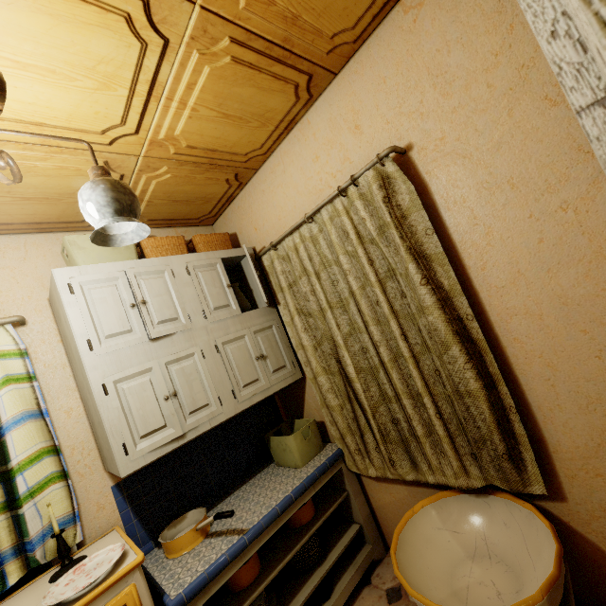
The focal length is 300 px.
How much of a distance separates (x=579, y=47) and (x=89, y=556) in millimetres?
2427

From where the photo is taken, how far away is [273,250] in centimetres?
220

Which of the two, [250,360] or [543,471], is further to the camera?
[250,360]

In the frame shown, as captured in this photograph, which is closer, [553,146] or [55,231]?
[553,146]

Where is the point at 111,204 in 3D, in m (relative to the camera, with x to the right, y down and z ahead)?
(-0.67, -0.34, 1.07)

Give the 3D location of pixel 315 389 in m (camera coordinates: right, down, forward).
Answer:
(0.09, 0.63, 2.21)

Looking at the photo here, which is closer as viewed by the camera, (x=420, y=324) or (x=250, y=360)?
(x=420, y=324)

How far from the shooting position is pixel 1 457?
4.99 ft

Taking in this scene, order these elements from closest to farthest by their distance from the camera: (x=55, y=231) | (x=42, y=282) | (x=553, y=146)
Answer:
(x=553, y=146), (x=42, y=282), (x=55, y=231)

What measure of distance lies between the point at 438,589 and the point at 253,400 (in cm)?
133

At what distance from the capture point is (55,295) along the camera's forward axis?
168 centimetres

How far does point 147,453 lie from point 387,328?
1.45 m

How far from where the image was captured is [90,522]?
1.71 metres

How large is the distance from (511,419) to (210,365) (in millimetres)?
1635

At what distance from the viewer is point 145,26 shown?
43.3 inches

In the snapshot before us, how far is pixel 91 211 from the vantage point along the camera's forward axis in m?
1.06

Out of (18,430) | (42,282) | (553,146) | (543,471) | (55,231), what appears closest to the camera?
(553,146)

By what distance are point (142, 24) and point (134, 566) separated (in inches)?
83.6

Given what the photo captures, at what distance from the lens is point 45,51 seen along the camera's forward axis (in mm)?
1054

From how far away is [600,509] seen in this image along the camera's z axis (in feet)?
4.22

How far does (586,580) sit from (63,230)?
3.47 meters

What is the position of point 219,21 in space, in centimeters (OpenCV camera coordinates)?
(-33, -109, 118)

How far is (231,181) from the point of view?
2.28m
